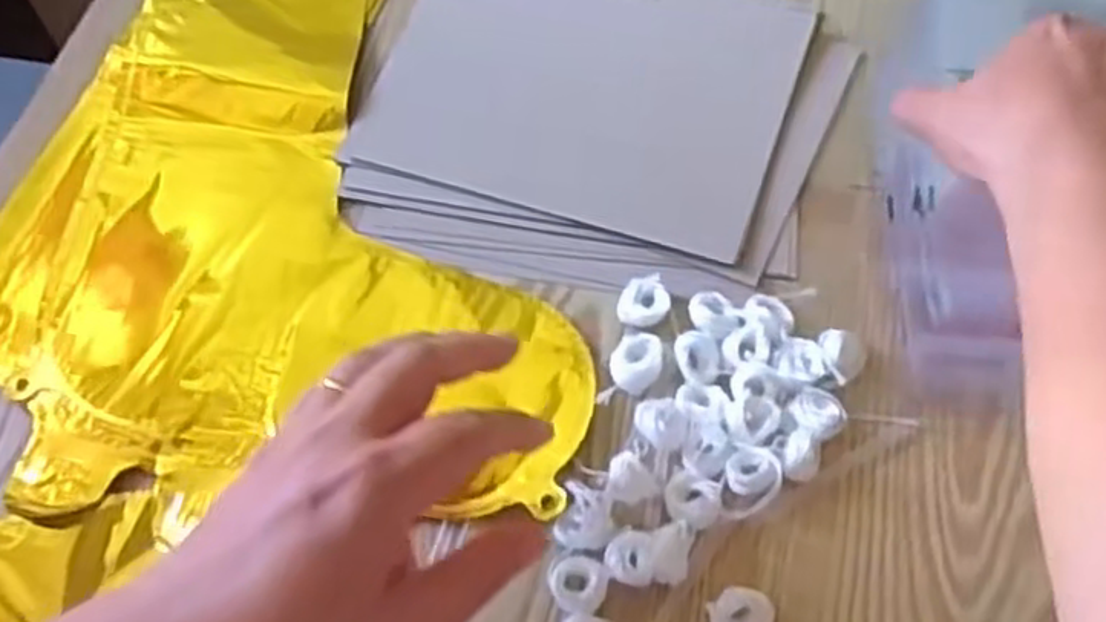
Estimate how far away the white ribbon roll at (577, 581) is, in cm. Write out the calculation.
Edges: (547, 582), (608, 582)
Physical size ~ 2.3 cm
Size in pixels = 608 - 547 = 61 px
Focal length ~ 980 px
Distance from the camera = focal length * physical size / size in pixels = 980 * 2.3 / 61 = 37.0 cm
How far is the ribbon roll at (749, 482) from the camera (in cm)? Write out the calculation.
Edges: (745, 444), (745, 517)
Physical size ~ 2.8 cm
Size in pixels = 517 - 444 = 73 px
Distance from the camera = focal length * physical size / size in pixels = 980 * 2.8 / 73 = 37.6 cm
